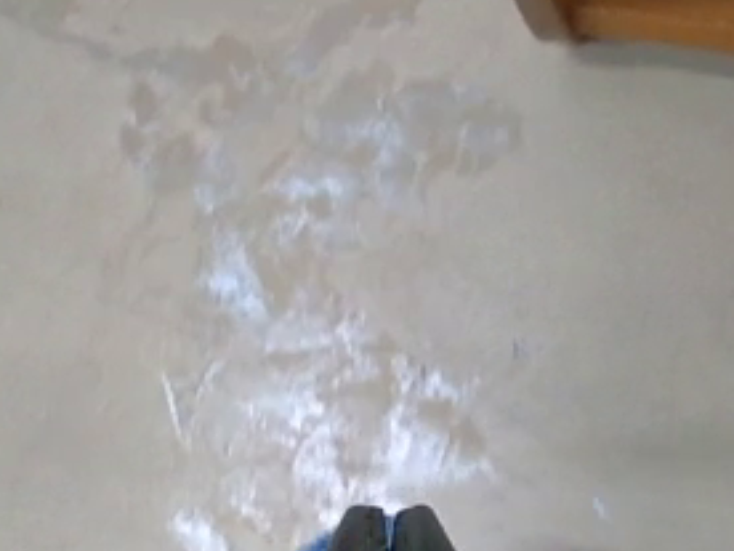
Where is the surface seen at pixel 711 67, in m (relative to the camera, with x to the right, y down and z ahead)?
(0.084, -0.050, 0.260)

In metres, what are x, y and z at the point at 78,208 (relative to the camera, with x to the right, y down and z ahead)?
(-0.088, -0.020, 0.328)

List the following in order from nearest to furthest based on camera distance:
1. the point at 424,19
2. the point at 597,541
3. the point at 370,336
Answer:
the point at 597,541 < the point at 370,336 < the point at 424,19

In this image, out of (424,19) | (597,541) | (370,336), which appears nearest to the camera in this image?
(597,541)

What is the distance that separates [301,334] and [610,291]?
0.083 metres

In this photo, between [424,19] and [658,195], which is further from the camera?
[424,19]

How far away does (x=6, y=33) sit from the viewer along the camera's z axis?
1.189 feet

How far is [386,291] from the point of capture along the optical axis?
27.8cm

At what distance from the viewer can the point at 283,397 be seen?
0.281m

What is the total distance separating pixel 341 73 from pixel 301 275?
0.059 meters

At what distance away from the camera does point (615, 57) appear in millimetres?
272

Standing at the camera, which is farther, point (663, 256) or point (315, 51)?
point (315, 51)

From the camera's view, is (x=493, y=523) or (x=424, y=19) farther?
(x=424, y=19)

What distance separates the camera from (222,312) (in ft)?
0.972

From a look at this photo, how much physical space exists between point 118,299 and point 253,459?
6.9 cm

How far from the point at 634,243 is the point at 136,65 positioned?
0.550ft

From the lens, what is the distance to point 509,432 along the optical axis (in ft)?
0.829

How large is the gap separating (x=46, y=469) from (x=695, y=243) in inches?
7.57

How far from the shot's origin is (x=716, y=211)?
9.81 inches

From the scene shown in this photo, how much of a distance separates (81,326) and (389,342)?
0.329 feet

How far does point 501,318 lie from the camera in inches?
10.35

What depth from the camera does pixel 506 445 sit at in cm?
25.2

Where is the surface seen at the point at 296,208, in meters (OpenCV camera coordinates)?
(-0.019, -0.018, 0.297)
